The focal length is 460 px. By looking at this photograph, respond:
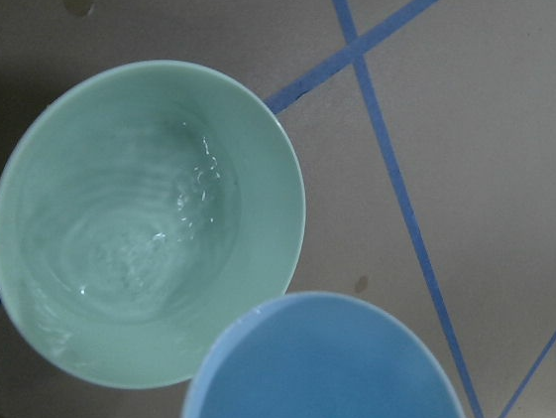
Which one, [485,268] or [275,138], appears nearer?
[275,138]

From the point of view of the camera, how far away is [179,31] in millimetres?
202

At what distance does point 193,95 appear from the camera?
0.583 feet

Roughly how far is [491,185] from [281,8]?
0.765 ft

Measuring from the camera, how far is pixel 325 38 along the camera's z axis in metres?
0.249

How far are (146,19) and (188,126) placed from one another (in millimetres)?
48

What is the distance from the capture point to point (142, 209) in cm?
20.0

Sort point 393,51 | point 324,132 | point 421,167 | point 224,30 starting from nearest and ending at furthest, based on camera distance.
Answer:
point 224,30
point 324,132
point 393,51
point 421,167

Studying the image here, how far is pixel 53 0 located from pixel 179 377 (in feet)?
0.496

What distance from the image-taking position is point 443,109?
1.043 feet

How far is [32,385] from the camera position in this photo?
187 millimetres

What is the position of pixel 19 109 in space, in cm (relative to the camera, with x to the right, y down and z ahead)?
(-9.7, -3.7, 17.1)

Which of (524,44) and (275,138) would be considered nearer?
(275,138)

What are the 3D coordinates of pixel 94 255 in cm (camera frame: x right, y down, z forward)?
(-7.6, 1.9, 18.9)

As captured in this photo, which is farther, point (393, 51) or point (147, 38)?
point (393, 51)

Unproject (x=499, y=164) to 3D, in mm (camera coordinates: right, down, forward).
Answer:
(178, -36, 371)

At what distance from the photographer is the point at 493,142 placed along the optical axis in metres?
0.361

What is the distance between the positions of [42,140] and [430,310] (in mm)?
293

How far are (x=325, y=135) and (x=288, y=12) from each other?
6.7 centimetres

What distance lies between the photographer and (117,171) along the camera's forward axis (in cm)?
19.0

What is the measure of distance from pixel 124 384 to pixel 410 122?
0.759 feet

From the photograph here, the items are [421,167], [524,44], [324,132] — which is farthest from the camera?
[524,44]

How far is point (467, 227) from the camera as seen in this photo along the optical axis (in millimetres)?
359
